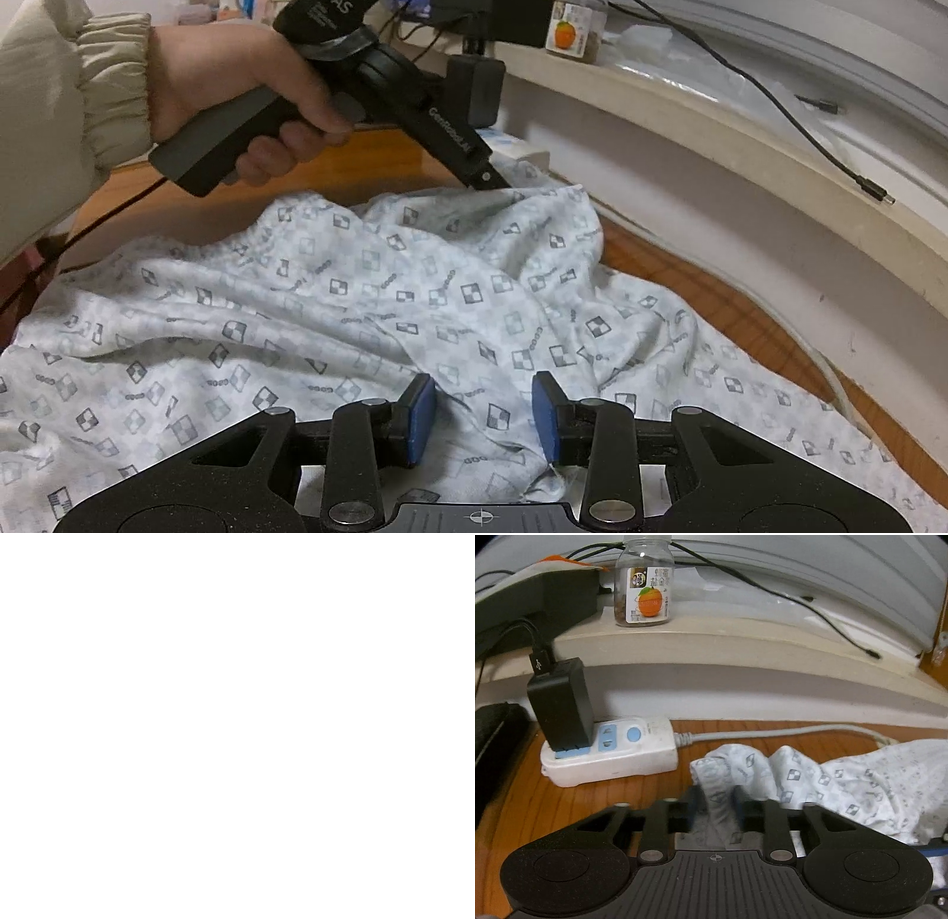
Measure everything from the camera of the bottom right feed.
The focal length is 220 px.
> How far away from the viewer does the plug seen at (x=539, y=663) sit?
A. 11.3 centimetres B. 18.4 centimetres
A
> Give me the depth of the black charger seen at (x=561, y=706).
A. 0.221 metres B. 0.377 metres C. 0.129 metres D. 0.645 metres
C
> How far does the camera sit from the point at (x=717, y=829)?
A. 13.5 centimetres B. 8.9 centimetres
A
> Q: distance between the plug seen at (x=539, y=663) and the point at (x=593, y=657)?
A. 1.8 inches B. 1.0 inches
A
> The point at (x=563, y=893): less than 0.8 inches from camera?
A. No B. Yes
A
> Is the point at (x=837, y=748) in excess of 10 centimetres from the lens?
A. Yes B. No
A
